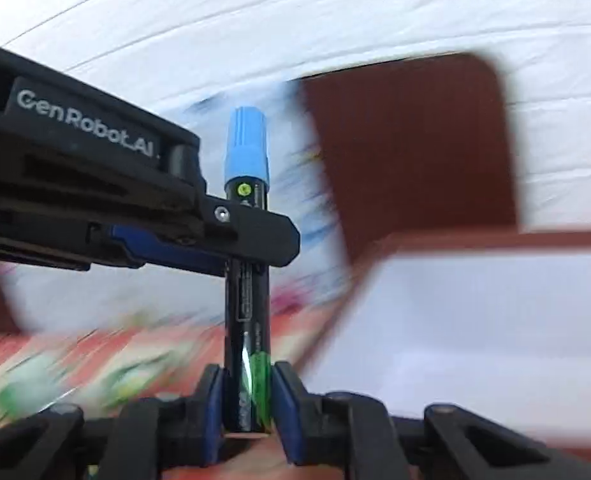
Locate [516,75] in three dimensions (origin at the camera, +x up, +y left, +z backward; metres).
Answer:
(0.163, -0.219, -0.414)

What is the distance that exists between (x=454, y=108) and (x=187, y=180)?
0.369m

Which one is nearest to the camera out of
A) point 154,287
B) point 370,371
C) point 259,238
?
point 259,238

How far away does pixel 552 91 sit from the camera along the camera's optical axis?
1.347 feet

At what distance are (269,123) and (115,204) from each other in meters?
0.361

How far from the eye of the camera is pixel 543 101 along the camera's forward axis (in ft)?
1.364

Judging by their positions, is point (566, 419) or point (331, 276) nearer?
point (566, 419)

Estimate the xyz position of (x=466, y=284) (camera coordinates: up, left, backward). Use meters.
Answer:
(-0.031, -0.124, -0.328)

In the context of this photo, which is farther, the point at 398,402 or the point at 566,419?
the point at 398,402

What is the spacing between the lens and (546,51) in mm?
398

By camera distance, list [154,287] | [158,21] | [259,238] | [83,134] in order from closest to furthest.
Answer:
[83,134] < [259,238] < [158,21] < [154,287]

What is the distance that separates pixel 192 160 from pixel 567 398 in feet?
0.982

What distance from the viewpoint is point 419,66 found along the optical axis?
416 mm

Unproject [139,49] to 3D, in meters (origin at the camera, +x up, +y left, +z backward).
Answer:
(0.214, 0.168, -0.477)

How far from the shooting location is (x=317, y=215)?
1.581ft

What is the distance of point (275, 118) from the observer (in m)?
0.458

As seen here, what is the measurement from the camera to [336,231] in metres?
0.484

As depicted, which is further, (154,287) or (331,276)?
(154,287)

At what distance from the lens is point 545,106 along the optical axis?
417mm

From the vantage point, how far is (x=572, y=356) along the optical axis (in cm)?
31.1

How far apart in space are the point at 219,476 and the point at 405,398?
14.7 cm

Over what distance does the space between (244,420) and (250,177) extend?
0.086 meters

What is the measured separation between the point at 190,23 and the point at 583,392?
1.612 ft
